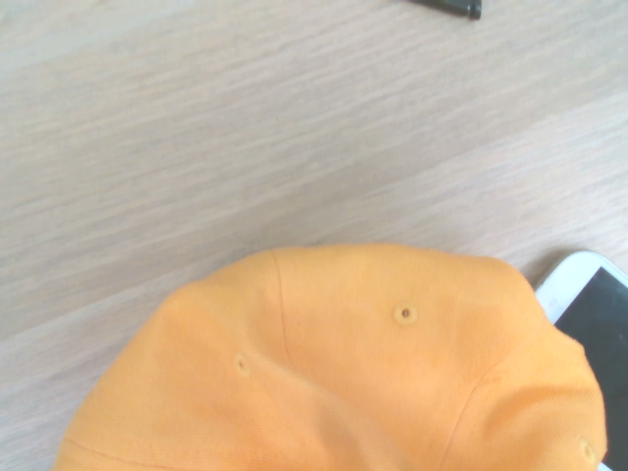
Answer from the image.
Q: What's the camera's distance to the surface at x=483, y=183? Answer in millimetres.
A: 241
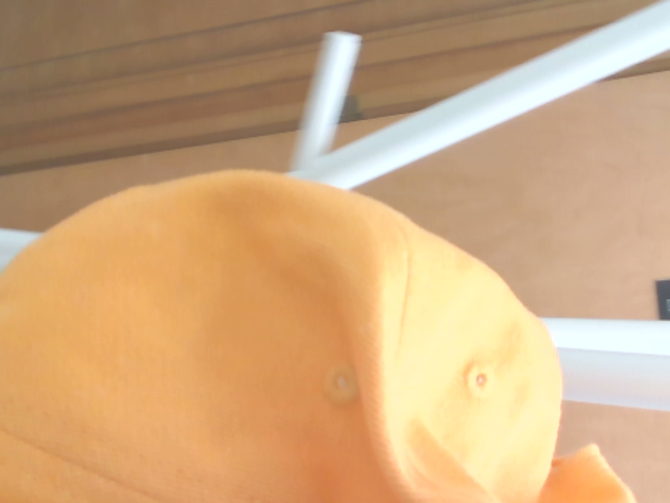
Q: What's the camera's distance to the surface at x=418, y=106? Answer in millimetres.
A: 1716
